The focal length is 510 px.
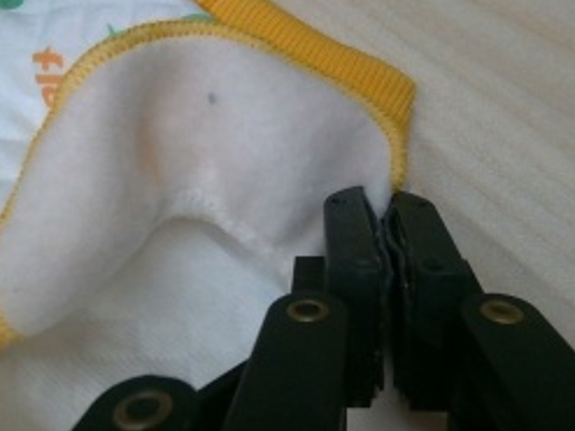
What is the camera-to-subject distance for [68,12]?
0.101 meters

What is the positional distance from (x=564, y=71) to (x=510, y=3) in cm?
2.2

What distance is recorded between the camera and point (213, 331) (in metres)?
0.097

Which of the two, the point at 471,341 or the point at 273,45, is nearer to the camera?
the point at 471,341

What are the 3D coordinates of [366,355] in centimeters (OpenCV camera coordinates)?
(1.2, 2.1, 7.7)

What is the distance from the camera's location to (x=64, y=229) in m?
0.089

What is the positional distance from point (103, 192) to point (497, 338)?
67 millimetres

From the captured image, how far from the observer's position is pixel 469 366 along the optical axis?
6.6 centimetres

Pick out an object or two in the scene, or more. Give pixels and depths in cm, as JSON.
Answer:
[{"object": "fabric", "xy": [187, 131], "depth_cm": 9.7}]

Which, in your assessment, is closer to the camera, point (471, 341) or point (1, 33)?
point (471, 341)

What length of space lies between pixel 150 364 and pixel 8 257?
0.102 feet

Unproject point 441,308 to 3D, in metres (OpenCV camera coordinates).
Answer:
(0.023, 0.014, 0.074)

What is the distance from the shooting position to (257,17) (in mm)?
111

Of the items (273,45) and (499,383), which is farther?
(273,45)

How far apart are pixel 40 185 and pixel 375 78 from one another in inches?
2.55

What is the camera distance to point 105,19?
99 millimetres

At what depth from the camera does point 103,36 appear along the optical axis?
97mm

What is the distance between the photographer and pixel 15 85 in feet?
0.334
